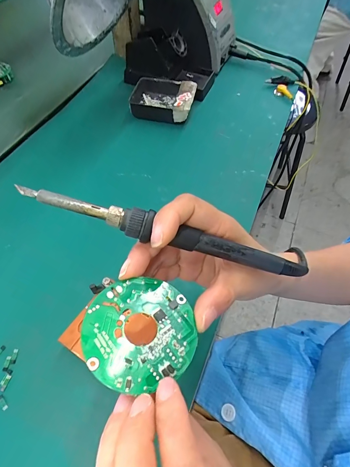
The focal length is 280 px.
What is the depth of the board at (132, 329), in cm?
16.4
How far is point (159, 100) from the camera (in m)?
0.43
